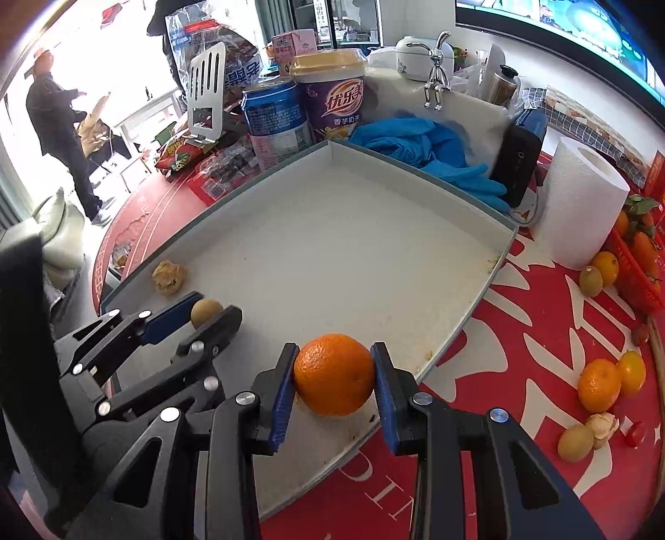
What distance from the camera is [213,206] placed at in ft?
0.664

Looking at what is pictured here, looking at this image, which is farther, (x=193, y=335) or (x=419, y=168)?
(x=419, y=168)

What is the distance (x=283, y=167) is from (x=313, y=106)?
7.5 cm

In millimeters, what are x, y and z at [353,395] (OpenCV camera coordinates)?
(7, 44, 95)

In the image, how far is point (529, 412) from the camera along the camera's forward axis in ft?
0.370

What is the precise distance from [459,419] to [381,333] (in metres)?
0.089

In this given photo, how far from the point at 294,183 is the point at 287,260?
0.318 ft

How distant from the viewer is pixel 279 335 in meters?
0.163

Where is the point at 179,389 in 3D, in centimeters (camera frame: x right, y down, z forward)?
(-7.2, 4.9, 9.6)

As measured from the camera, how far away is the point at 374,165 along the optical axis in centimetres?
22.9

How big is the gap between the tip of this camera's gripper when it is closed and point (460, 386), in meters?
0.079

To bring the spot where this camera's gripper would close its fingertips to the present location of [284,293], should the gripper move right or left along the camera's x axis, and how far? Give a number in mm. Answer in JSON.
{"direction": "left", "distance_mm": 37}

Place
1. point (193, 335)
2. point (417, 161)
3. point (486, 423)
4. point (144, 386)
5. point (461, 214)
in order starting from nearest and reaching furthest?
point (486, 423)
point (144, 386)
point (193, 335)
point (461, 214)
point (417, 161)

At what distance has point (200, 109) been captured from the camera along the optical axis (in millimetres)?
270

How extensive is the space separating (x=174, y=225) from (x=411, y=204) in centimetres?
26.4

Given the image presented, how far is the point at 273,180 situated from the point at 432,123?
0.163 meters

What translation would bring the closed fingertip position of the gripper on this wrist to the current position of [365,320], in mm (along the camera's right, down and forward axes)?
(18, -13, 34)

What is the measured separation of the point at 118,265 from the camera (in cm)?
29.7

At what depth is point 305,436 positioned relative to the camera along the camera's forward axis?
126 millimetres

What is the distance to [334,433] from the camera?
0.414 ft

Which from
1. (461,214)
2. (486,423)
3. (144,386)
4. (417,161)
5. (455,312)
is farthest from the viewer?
(417,161)

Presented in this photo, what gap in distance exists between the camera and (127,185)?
4.809ft

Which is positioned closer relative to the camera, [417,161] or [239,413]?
[239,413]

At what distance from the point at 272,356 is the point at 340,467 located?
0.080 metres

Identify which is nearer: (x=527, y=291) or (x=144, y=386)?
(x=144, y=386)

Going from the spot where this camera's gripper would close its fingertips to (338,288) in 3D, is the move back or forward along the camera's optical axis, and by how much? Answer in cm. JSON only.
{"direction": "forward", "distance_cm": 4.9}

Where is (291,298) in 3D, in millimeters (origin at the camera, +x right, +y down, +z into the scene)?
(-31, 10, 178)
